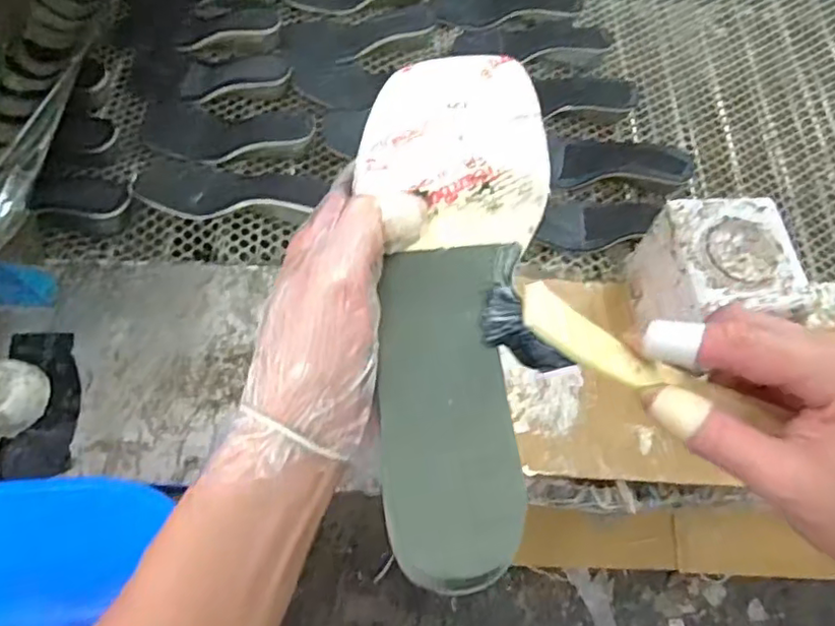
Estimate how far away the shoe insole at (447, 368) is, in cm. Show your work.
Opposite edges: (450, 55), (450, 593)
Real span ~ 21.0 cm
Span in the image = 593 - 55 = 538 px
Focal length ~ 620 px
Distance from the camera = focal length * real span / span in the image = 620 * 21.0 / 538 = 24.2 cm
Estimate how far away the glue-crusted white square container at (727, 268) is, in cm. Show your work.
Opposite edges: (624, 270), (804, 270)
Real span ~ 16.6 cm
Span in the image = 804 - 624 = 180 px
Distance from the camera = focal length * real span / span in the image = 620 * 16.6 / 180 = 57.2 cm
